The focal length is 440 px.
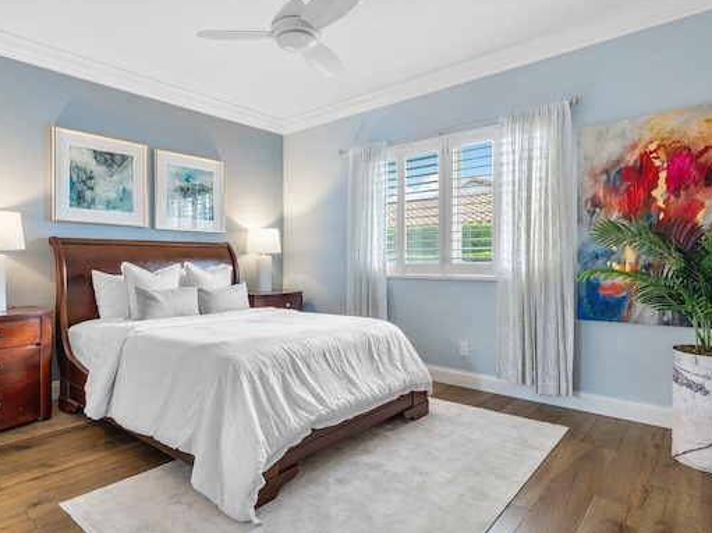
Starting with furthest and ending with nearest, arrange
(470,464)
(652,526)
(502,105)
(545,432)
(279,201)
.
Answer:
1. (279,201)
2. (502,105)
3. (545,432)
4. (470,464)
5. (652,526)

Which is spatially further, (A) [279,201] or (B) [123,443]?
(A) [279,201]

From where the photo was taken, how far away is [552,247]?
347 centimetres

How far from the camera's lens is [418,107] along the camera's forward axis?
4.37 meters

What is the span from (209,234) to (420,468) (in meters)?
3.37

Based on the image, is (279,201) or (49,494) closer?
(49,494)

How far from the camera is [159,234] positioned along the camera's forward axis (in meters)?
4.28

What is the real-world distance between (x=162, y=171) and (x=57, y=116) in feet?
3.21

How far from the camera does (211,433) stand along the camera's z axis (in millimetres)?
2015

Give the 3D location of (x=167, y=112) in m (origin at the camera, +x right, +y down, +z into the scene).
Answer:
(-1.93, -1.59, 4.35)

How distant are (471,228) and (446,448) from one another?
6.62ft

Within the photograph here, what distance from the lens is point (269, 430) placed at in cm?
203

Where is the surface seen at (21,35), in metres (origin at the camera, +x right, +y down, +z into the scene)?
(-2.56, -1.77, 3.18)

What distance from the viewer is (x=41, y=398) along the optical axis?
3028mm

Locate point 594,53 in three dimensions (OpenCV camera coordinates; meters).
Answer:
(1.78, -1.60, 3.41)

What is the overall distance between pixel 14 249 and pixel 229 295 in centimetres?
163

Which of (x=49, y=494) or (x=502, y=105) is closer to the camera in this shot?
(x=49, y=494)

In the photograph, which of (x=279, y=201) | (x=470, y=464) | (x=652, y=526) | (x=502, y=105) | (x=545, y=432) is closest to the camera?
(x=652, y=526)

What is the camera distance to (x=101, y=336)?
9.41 ft

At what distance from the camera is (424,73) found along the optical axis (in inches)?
163

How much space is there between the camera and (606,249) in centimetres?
330

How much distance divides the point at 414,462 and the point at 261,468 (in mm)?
1006

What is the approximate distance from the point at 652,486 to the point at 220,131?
4.77 metres
